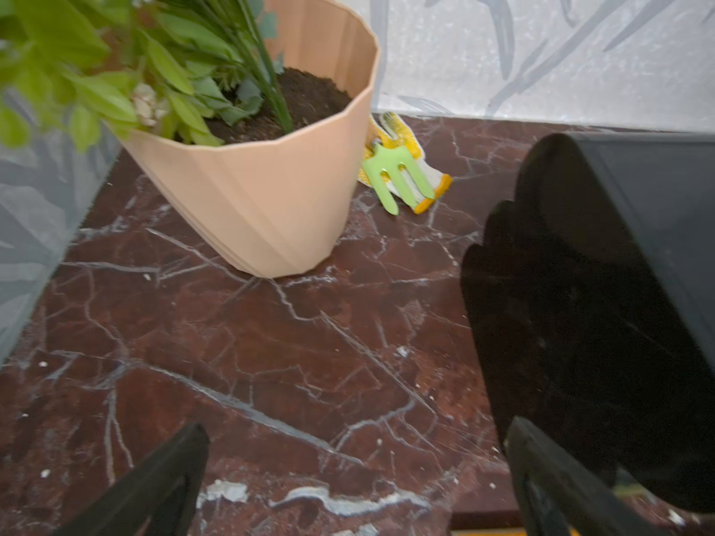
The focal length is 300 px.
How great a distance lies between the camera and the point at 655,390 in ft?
0.456

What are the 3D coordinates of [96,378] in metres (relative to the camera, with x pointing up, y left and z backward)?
(-0.093, 0.236, -0.269)

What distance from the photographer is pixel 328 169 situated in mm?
208

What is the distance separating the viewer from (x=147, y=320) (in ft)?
0.973

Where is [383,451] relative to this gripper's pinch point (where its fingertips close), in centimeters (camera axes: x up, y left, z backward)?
(-9.7, -2.2, -16.2)

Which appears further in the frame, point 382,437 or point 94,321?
point 94,321

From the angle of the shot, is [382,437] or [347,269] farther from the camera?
[347,269]

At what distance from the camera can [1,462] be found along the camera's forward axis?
0.235m

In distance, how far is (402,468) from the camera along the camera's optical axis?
0.253 m

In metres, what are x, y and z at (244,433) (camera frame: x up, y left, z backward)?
(-0.133, 0.096, -0.257)

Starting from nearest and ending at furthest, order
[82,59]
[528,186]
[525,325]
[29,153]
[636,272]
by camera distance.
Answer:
[82,59], [636,272], [528,186], [525,325], [29,153]

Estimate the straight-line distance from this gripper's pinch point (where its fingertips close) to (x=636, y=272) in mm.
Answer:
148

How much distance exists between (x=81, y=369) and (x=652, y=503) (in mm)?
506

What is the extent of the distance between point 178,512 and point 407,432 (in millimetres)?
218

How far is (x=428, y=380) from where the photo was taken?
0.288 meters

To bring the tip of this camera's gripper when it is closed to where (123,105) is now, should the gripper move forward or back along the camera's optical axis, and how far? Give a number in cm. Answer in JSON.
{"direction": "forward", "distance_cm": 2.5}

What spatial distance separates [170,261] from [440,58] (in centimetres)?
45.8

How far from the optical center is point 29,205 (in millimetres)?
349

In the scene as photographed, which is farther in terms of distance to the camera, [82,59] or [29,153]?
[29,153]

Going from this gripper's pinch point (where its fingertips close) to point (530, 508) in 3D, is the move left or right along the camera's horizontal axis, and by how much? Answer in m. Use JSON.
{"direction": "right", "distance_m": 0.048}

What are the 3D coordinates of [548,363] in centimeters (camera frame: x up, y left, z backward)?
(-9.0, -19.3, -30.6)

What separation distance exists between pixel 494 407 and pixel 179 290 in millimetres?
331

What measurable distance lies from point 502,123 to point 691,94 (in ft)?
1.050

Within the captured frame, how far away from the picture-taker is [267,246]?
0.252 meters

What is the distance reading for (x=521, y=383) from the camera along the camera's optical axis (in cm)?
29.3

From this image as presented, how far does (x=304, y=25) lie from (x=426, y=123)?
0.265 meters

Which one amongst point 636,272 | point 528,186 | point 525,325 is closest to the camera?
point 636,272
